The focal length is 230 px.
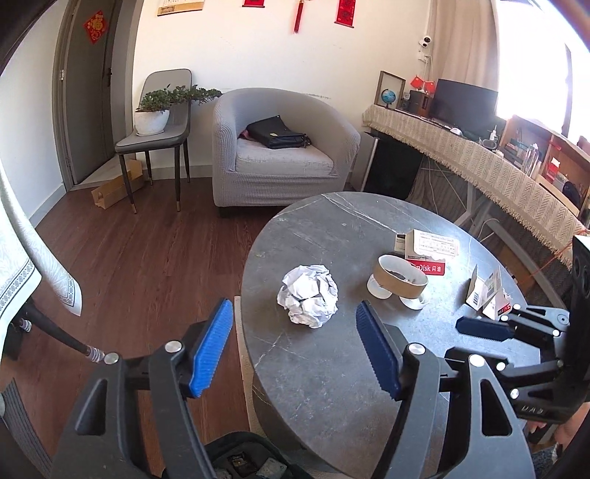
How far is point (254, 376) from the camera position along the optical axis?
0.151m

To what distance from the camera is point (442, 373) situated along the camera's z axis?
6.2 centimetres

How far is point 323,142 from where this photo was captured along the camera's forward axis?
1.134m

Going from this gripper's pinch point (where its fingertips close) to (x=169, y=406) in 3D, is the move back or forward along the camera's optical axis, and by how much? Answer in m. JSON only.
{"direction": "back", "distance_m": 0.084}

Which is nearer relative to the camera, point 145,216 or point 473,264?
point 473,264

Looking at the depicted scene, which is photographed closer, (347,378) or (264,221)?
(347,378)

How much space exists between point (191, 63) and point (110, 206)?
1078 millimetres

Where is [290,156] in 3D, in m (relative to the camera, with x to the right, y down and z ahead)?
(-0.010, -0.412, 1.013)

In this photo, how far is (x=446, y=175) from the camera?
1300mm

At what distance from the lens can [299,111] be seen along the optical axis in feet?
4.038

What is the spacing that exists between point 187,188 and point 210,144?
34.9cm

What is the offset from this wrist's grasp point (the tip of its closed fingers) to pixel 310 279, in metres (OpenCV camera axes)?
(0.015, -0.006, 0.053)

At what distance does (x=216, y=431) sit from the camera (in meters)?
0.432

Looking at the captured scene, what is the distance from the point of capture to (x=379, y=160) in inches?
56.83

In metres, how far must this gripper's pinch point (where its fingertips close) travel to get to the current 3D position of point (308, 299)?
0.044

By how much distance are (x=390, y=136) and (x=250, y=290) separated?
1.548 meters

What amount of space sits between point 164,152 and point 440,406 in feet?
5.936

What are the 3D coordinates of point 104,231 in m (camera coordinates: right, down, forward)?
(-1.061, -0.069, 0.946)

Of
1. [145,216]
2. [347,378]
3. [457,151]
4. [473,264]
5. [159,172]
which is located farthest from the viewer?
[159,172]

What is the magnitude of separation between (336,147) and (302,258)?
0.962 m

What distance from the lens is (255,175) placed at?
3.208 ft

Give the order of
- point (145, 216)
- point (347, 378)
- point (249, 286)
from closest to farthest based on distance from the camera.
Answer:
1. point (347, 378)
2. point (249, 286)
3. point (145, 216)

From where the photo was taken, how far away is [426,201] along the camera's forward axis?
151.6 cm

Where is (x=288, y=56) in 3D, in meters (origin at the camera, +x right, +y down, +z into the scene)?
(-0.026, -1.238, 1.110)

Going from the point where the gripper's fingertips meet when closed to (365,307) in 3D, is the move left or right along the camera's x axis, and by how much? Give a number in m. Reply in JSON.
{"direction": "right", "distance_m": 0.037}

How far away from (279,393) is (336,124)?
3.857 ft
